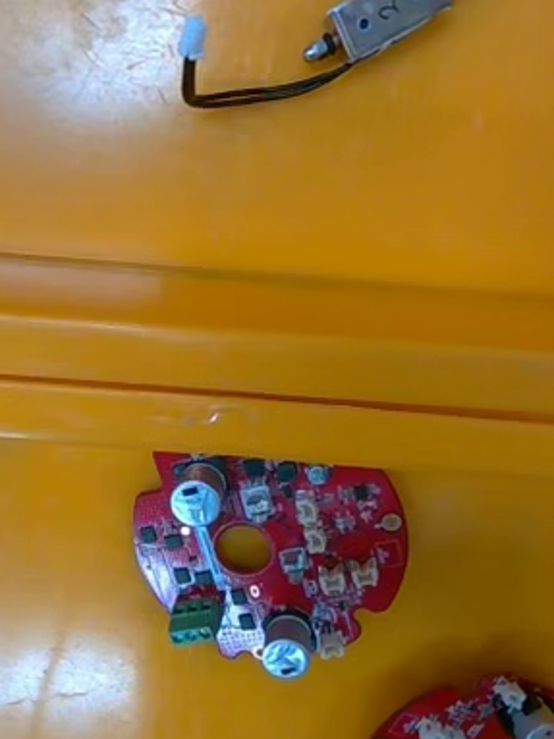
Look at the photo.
Estimate the distance from the camera to pixel (24,591). Roughly is fine. Use a full sentence.
Answer: From the lens, pixel (24,591) is about 26 centimeters away.
is pixel (47,151) nearer to camera compared to pixel (159,701)
Write 1 for yes and 0 for no.
Answer: 1
How far off is pixel (180,537) from pixel (159,701)? Roughly is fine. Use a full sentence.
Answer: Taking depth into account, pixel (159,701) and pixel (180,537) are 7 centimeters apart.
For my depth test, please say which of pixel (41,132) and pixel (323,448) is the farther object. Use a full sentence.
Answer: Of the two, pixel (41,132) and pixel (323,448), the farther is pixel (41,132).
What's the distance from my viewpoint to pixel (529,313)? Roughly is fine. Use a full sentence.
Answer: The z-distance from the camera to pixel (529,313) is 22 centimeters.
How far from the camera would you say pixel (180,537) is? Roughly is fine. Use a full sentence.
Answer: Seen from the camera, pixel (180,537) lies at a depth of 25 centimeters.
what's the real distance pixel (323,448) to pixel (41,132)
Roughly is fine. Use a full sentence.
Answer: Going straight from pixel (323,448) to pixel (41,132) covers 13 centimeters.
